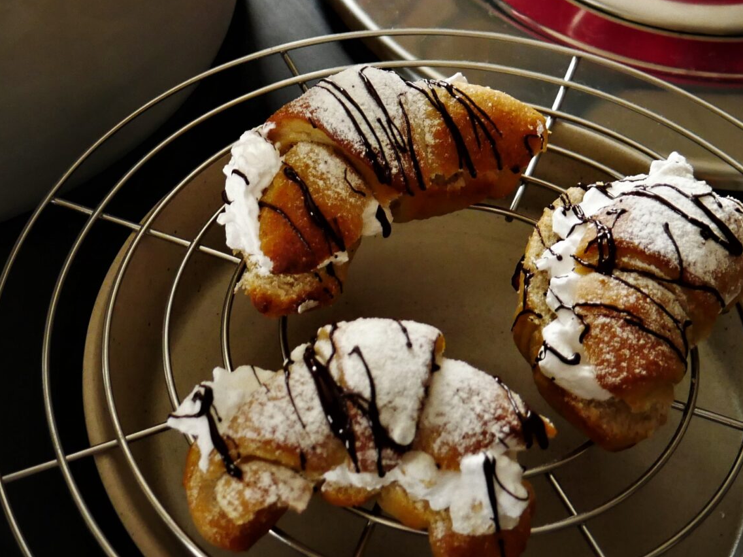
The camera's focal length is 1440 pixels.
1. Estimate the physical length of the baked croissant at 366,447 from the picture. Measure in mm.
The object referred to as the baked croissant at 366,447 is roughly 78mm long.
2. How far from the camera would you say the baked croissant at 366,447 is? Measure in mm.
From the lens, the baked croissant at 366,447 is about 315mm away.
